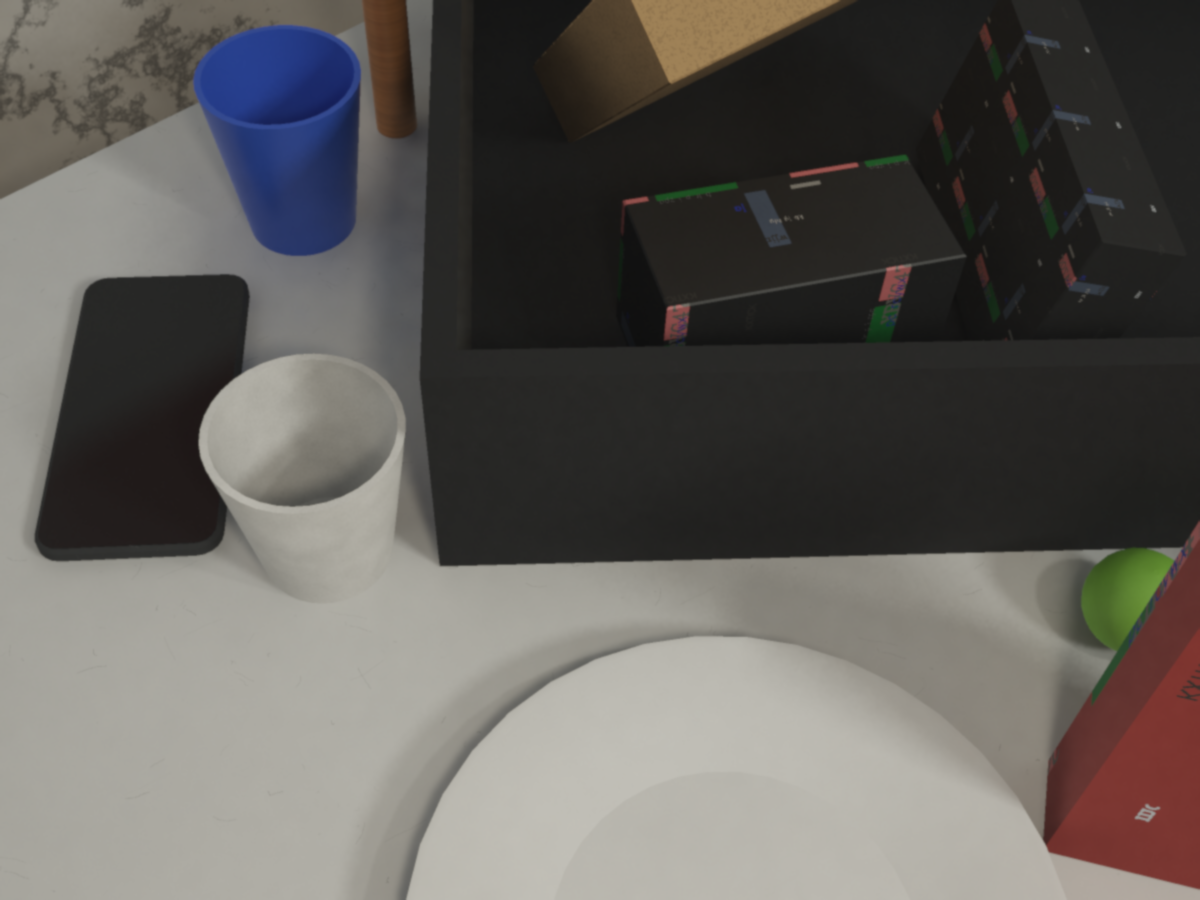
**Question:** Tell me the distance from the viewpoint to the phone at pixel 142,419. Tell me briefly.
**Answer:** The distance from the camera to the phone at pixel 142,419 is 24.6 inches.

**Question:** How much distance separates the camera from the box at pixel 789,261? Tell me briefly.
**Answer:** Relative to the camera, the box at pixel 789,261 sits at a depth of 23.5 inches.

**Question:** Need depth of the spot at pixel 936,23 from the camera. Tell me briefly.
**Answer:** The spot at pixel 936,23 appears at a camera distance of 32.5 inches.

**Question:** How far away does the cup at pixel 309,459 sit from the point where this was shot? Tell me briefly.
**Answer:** In camera coordinates, the cup at pixel 309,459 has a depth of 23.2 inches.

